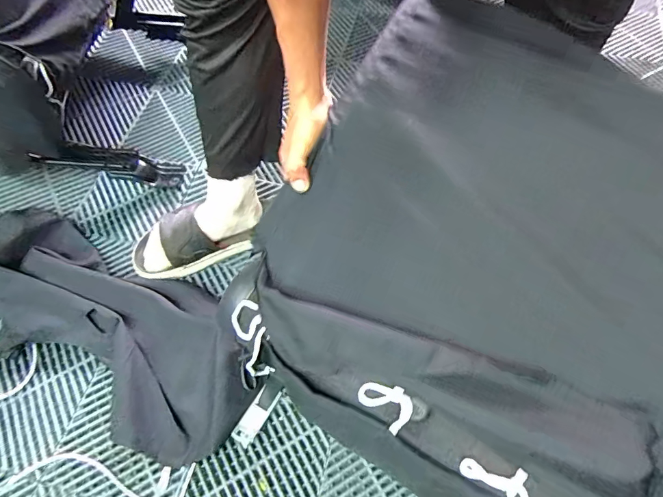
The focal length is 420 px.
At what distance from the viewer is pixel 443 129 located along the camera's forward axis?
18.46 inches

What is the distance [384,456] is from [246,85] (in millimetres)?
497

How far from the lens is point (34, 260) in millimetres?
733

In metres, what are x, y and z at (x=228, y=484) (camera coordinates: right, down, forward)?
(-0.150, 0.345, 0.610)

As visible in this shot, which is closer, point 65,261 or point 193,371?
point 193,371

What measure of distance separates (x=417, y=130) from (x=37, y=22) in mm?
580

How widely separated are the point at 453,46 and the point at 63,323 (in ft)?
2.348

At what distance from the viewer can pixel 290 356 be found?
1.522 ft

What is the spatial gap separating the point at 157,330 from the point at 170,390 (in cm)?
10.4

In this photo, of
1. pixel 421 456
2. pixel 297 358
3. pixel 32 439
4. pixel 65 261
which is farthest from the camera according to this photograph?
pixel 65 261

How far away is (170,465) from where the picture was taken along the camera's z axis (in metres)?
0.612

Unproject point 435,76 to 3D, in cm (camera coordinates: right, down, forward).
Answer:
(12.0, -19.6, 48.1)

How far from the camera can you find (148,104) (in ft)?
3.162

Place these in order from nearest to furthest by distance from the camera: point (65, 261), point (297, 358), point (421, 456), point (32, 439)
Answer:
point (421, 456) < point (297, 358) < point (32, 439) < point (65, 261)

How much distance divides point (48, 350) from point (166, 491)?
306 millimetres

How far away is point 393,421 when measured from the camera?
1.437 ft

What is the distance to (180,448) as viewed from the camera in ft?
2.017

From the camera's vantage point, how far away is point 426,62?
1.598 ft

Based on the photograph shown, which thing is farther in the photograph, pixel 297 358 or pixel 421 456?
pixel 297 358

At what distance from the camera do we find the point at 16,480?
2.002ft

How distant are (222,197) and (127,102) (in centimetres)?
43.7

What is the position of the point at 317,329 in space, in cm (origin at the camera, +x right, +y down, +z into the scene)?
(-1.4, 8.7, 44.7)

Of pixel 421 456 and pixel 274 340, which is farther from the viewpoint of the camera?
pixel 274 340
